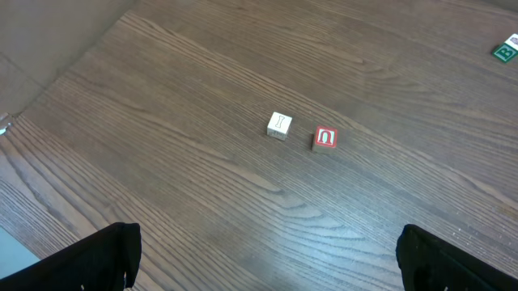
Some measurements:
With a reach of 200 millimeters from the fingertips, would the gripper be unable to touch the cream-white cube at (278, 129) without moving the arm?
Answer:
Yes.
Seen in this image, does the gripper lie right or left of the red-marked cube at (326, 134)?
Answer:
left
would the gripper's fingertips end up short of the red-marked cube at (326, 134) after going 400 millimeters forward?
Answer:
No.
